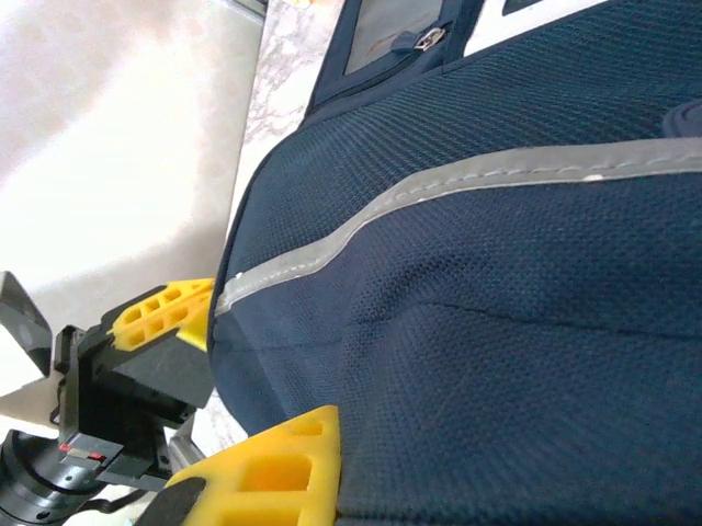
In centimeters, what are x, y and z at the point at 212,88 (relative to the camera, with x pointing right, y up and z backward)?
(-21.8, 28.1, -67.6)

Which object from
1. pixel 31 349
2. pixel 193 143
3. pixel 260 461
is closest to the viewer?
pixel 260 461

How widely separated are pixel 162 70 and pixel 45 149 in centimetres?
19.6

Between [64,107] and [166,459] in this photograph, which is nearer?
[166,459]

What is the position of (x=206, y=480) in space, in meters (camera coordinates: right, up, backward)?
(-0.021, -0.031, -0.063)

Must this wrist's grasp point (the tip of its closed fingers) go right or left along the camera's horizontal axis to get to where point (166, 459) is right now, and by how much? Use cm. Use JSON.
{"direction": "left", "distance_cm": 9.8}

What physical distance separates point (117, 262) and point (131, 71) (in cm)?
27.0

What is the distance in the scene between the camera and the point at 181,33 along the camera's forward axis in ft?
2.083

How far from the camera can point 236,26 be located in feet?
2.252

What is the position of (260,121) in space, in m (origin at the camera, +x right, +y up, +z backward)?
(-0.127, 0.205, -0.606)

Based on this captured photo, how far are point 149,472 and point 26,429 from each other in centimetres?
6.2

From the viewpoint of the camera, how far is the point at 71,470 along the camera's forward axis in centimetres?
21.9

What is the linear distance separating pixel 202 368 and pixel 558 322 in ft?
0.655

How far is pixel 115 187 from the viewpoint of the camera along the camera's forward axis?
607 millimetres

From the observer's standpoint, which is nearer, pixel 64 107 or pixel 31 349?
pixel 31 349

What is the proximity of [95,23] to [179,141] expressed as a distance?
176mm

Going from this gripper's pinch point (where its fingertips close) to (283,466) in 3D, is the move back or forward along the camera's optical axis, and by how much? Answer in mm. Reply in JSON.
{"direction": "back", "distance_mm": 22}

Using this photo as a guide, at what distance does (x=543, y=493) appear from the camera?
5.0 centimetres

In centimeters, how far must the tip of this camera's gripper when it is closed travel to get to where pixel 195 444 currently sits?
63.1

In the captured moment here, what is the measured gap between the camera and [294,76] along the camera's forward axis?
1.798 ft

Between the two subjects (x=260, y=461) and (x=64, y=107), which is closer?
(x=260, y=461)

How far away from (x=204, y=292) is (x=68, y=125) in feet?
1.571

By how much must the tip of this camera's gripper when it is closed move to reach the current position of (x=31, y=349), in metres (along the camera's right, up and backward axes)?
(-0.141, 0.000, -0.095)

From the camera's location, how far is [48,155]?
0.551 meters

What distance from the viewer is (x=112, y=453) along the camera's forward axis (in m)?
0.201

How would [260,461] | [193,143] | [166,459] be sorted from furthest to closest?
[193,143] → [166,459] → [260,461]

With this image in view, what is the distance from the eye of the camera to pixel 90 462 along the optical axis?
199 mm
